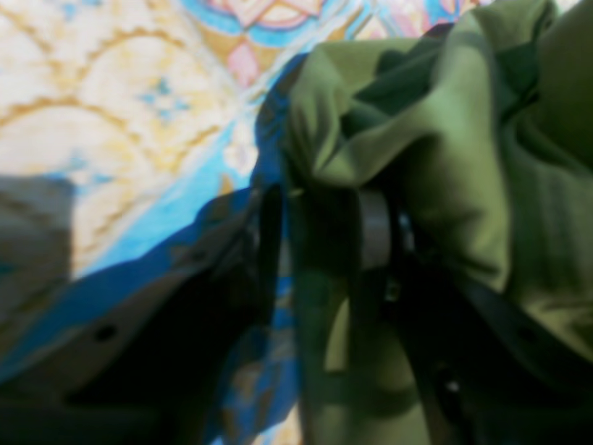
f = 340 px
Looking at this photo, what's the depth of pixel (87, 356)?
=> 57 millimeters
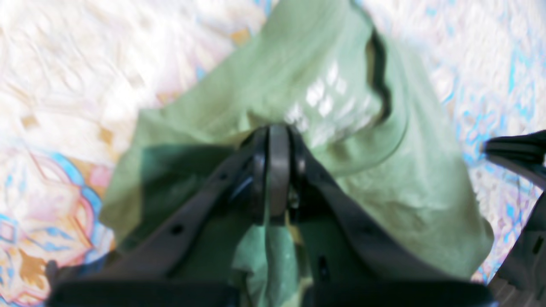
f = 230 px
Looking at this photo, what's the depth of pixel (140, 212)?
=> 125 millimeters
